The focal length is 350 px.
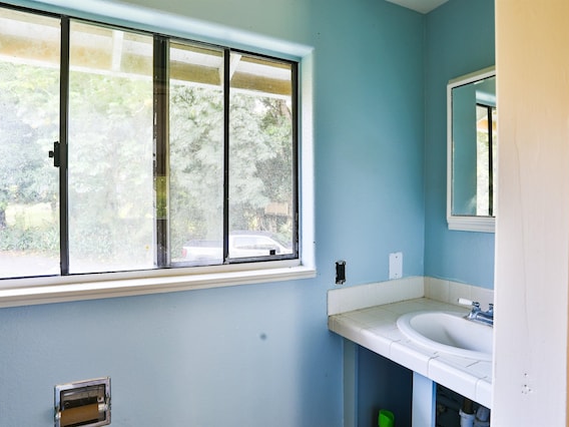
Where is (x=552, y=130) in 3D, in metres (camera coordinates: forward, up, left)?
(0.45, 0.10, -0.33)

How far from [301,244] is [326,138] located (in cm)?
50

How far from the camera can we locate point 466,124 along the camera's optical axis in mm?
1732

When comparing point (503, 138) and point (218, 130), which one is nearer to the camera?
point (503, 138)

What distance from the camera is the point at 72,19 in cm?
124

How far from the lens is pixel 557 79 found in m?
0.45

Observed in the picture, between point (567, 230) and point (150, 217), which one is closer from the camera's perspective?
point (567, 230)

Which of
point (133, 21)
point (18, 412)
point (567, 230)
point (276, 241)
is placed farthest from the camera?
point (276, 241)

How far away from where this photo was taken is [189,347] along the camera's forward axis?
4.42 feet

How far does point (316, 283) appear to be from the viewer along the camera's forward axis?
5.33 feet

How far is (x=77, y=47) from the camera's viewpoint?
1.26 m

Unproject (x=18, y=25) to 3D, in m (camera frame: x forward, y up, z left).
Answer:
(1.18, 0.64, 0.91)

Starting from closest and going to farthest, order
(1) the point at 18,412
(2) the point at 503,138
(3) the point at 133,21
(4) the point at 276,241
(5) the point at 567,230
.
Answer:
1. (5) the point at 567,230
2. (2) the point at 503,138
3. (1) the point at 18,412
4. (3) the point at 133,21
5. (4) the point at 276,241

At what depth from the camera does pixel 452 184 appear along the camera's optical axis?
1.79 m

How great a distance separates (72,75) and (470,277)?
1.91m

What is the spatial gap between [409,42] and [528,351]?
5.92ft

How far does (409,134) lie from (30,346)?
187 cm

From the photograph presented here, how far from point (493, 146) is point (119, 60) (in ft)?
5.32

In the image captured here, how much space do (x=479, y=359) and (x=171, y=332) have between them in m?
1.09

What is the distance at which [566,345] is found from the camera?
44cm

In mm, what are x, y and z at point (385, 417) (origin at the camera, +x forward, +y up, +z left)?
(1688, -962, -474)

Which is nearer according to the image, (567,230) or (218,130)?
(567,230)

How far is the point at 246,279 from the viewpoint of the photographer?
144 centimetres
